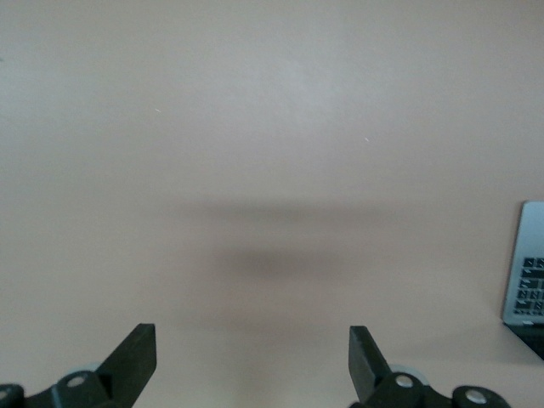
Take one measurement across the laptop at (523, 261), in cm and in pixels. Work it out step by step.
Real size ≈ 21.8 cm
Endpoints: (523, 204), (523, 341)
Size in the image = 341 − 204 = 137 px
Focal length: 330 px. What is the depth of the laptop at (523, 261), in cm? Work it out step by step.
Distance from the camera = focal length × real size ÷ size in the image = 330 × 21.8 ÷ 137 = 52.5 cm
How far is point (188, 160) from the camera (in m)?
0.529
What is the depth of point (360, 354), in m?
0.128
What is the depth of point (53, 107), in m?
0.524
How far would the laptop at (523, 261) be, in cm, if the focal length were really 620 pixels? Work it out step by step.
Distance from the camera = focal length × real size ÷ size in the image = 620 × 21.8 ÷ 137 = 98.7 cm
